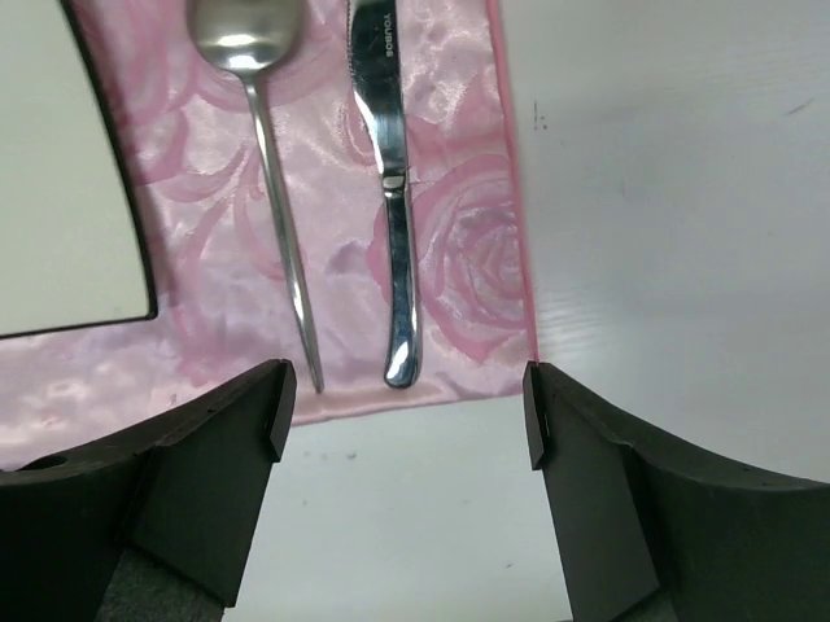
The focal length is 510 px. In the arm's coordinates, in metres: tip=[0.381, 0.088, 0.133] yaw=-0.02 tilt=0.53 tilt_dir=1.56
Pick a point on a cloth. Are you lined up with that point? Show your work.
Cloth: pixel (79, 385)
Going straight down, the gripper lands at: (418, 270)
Offset right in the image ≈ -0.181 m
Offset up in the image ≈ -0.062 m
Image right, in the arm's axes = (cos(yaw), sin(yaw)) = (cos(-0.02), sin(-0.02)) = (1.000, -0.020)
Image up, in the arm's axes = (-sin(yaw), cos(yaw)) = (0.020, 1.000)
Move = offset right × image right + offset up × image up = -0.181 × (1.000, -0.020) + (-0.062) × (0.020, 1.000) = (-0.182, -0.058) m
Goal = tip + move = (0.381, 0.088) + (-0.182, -0.058) = (0.199, 0.030) m
Length of the move = √((-0.182)² + (-0.058)²) = 0.191 m
Lined up (within 0.02 m)? 0.191 ≥ 0.02, so no
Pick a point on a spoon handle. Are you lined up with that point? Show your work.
Spoon handle: pixel (280, 207)
Going straight down, the gripper lands at: (418, 270)
Offset right in the image ≈ -0.065 m
Offset up in the image ≈ 0.032 m
Image right, in the arm's axes = (cos(yaw), sin(yaw)) = (cos(-0.02), sin(-0.02)) = (1.000, -0.020)
Image up, in the arm's axes = (-sin(yaw), cos(yaw)) = (0.020, 1.000)
Move = offset right × image right + offset up × image up = -0.065 × (1.000, -0.020) + 0.032 × (0.020, 1.000) = (-0.064, 0.033) m
Goal = tip + move = (0.381, 0.088) + (-0.064, 0.033) = (0.317, 0.121) m
Length of the move = √((-0.064)² + 0.033²) = 0.072 m
Lined up (within 0.02 m)? 0.072 ≥ 0.02, so no
